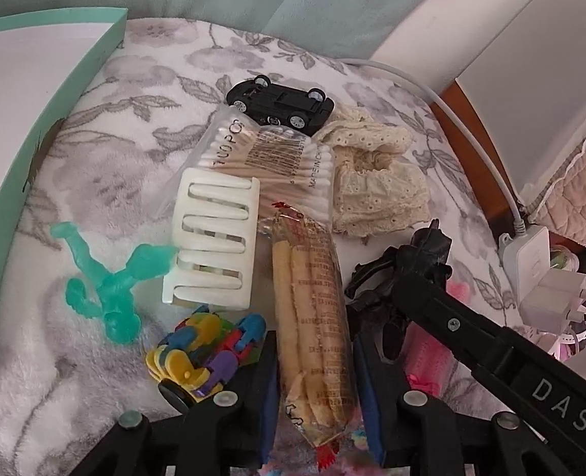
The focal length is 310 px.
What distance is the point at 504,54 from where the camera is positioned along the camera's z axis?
25.9 cm

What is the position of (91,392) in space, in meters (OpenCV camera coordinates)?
(-0.085, 0.061, 0.098)

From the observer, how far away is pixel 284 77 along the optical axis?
260 mm

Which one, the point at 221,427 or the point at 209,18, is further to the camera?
the point at 209,18

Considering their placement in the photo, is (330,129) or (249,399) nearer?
(249,399)

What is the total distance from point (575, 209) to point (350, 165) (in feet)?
1.028

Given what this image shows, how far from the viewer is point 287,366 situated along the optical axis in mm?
97

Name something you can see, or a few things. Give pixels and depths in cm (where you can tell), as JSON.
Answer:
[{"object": "biscuit-stick packet", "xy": [311, 317], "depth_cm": 10.4}, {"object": "teal box", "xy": [36, 149]}]

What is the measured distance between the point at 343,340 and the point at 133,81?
224mm

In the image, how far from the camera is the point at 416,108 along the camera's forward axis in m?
0.343

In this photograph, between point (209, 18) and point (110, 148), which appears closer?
point (110, 148)

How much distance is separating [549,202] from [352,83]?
0.249 metres

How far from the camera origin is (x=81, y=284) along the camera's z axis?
115 mm

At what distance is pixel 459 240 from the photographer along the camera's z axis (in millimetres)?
240

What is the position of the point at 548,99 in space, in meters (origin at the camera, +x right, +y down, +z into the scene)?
(0.251, -0.148, 0.213)

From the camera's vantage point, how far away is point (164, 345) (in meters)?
0.101

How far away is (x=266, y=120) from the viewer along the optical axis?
0.201 meters

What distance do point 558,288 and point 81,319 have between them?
39.3 cm
